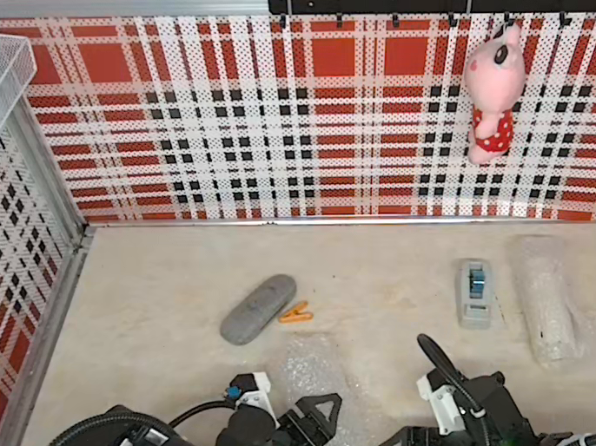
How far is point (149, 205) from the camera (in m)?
1.255
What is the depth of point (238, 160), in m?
1.179
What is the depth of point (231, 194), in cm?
124.6
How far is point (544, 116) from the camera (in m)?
1.115
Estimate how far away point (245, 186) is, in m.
1.241
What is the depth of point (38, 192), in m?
1.155
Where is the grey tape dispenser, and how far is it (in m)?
(475, 278), 1.081 m
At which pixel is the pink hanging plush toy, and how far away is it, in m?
(492, 80), 0.924 m
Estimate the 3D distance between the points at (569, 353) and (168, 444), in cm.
67.5
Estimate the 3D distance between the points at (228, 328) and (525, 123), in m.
0.629
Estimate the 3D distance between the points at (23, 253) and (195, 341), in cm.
34.3
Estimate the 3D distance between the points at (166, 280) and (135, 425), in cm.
64.2
